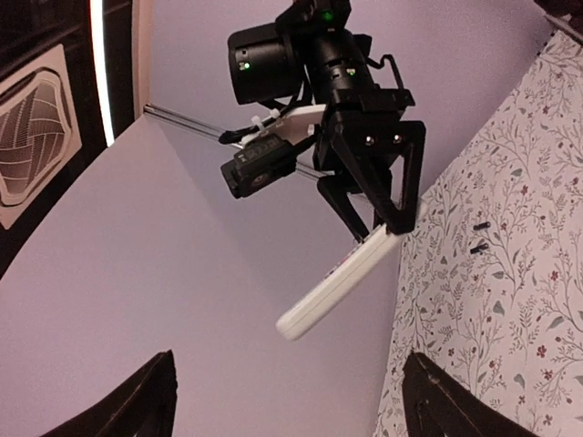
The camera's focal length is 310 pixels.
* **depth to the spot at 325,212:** 90.9cm
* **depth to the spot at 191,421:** 50.5cm
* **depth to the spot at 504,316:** 38.1cm
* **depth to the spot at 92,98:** 228.3cm
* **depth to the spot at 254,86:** 25.8cm
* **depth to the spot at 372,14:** 57.9cm
